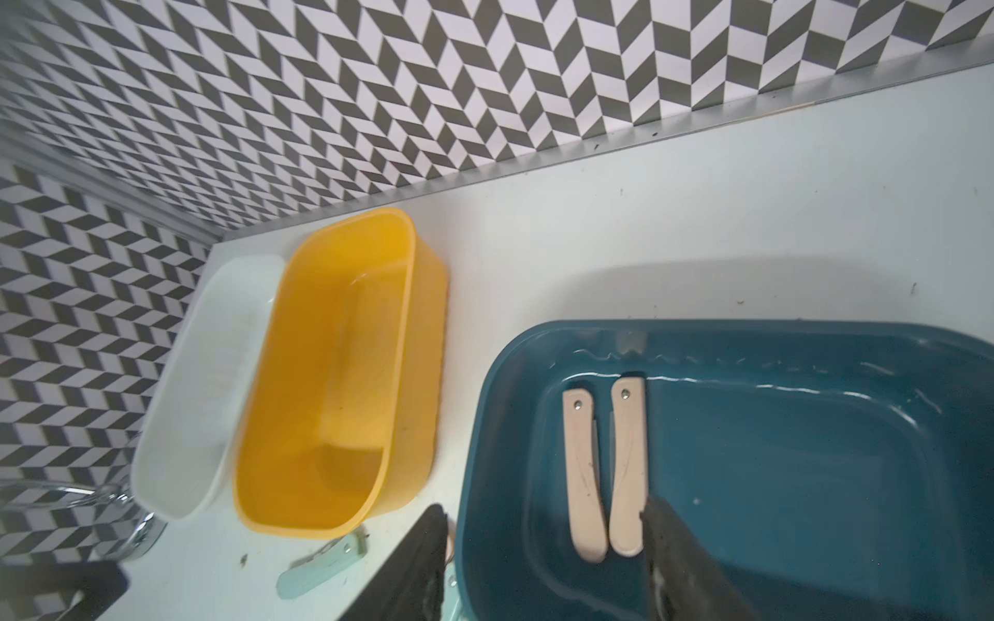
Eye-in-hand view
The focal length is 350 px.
* **the yellow box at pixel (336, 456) side relative to gripper (left/right):** left
* **the yellow box depth along approach from fingertips:** 169 mm
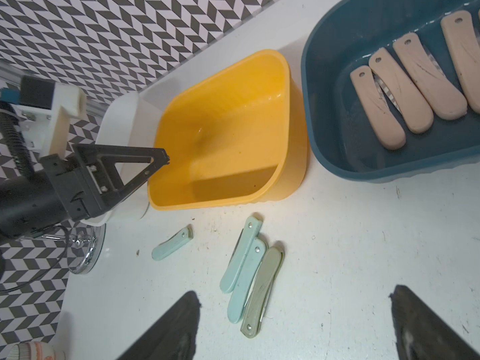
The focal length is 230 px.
* **the blue storage box at pixel (404, 2) side relative to gripper (left/right):** right
* **the blue storage box at pixel (404, 2) depth along approach from fingertips:** 200 mm
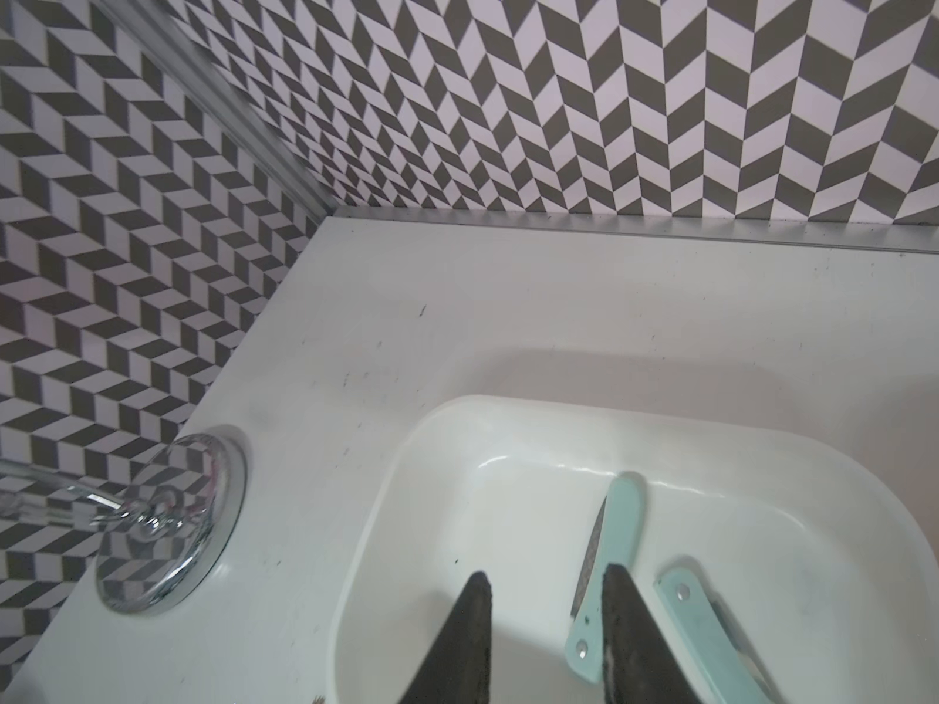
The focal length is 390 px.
* **the pale mint fruit knife at pixel (616, 534) side relative to gripper (left/right):** right
* **the pale mint fruit knife at pixel (616, 534) depth along approach from fingertips:** 99 mm
